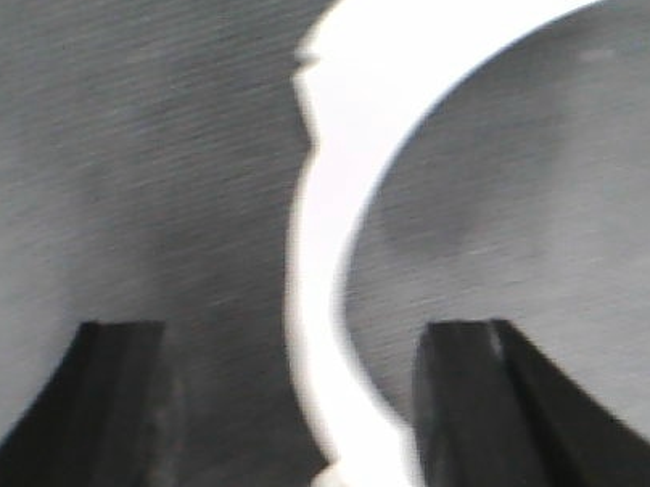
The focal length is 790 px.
The distance between the camera and the spot at pixel 580,164 comes out to 13.3 centimeters.
The distance from the camera to the spot at pixel 340,484 is 14.8 centimeters.
The segment joining the spot at pixel 89,450 and the spot at pixel 71,212 has a length of 7.0 centimeters.
